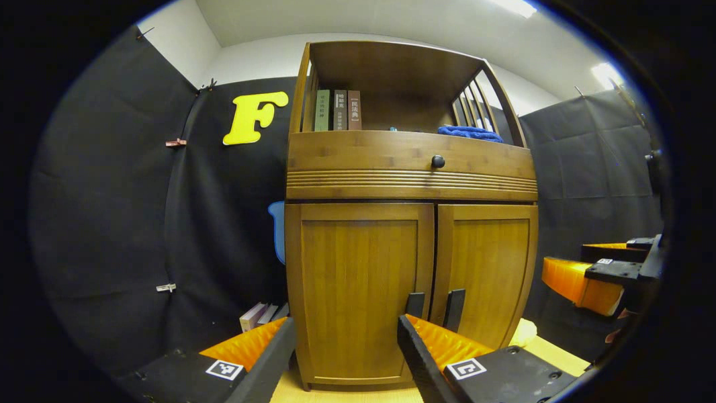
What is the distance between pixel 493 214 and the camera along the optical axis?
380 mm

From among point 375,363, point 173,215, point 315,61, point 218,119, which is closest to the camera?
point 375,363

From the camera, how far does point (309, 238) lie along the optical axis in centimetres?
37.9

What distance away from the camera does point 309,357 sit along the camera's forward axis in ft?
1.159

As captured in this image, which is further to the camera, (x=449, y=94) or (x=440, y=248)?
(x=449, y=94)

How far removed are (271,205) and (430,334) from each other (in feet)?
2.571

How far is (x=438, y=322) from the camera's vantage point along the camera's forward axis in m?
0.358

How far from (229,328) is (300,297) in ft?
2.485

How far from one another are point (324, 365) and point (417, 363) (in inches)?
17.53

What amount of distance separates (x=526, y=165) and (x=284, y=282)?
915 millimetres

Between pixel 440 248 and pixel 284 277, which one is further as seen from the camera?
pixel 284 277

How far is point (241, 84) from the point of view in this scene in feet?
2.740

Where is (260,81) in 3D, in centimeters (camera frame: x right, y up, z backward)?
(-48.2, 71.3, -85.7)

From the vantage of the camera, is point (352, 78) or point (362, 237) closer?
point (362, 237)

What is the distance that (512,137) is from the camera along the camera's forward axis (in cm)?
44.0

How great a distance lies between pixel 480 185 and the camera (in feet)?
1.252

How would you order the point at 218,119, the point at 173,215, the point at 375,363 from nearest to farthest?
the point at 375,363 → the point at 173,215 → the point at 218,119

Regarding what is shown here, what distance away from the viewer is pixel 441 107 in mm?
833

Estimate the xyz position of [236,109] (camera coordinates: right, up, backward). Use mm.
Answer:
(-563, 513, -813)

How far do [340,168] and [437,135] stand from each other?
0.696ft

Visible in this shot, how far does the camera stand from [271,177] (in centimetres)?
80.1

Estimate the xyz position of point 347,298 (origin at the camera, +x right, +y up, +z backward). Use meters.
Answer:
(-0.018, -0.210, -0.372)

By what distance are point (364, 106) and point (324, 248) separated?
70.7 centimetres
